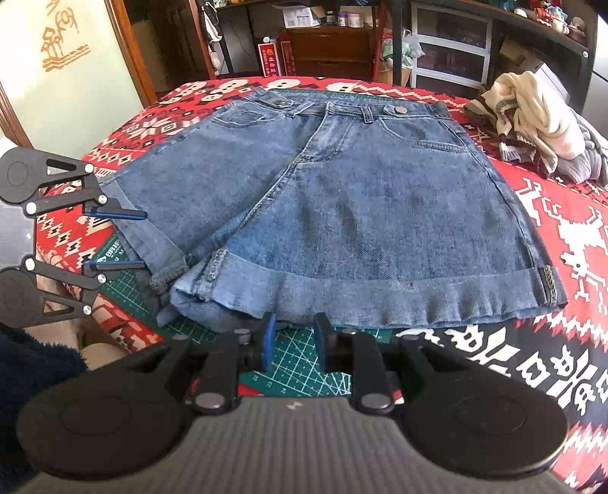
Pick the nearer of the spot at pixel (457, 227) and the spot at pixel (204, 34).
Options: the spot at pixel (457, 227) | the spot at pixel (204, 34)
the spot at pixel (457, 227)
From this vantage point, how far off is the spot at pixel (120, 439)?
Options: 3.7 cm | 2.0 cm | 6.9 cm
3.7 cm
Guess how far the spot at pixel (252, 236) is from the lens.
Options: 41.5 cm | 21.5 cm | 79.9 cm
21.5 cm
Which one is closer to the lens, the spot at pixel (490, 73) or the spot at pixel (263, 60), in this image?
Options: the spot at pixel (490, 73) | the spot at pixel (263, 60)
the spot at pixel (490, 73)
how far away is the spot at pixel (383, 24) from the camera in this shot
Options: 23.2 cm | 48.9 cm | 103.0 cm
103.0 cm
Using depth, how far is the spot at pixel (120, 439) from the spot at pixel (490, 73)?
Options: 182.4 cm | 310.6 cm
182.4 cm
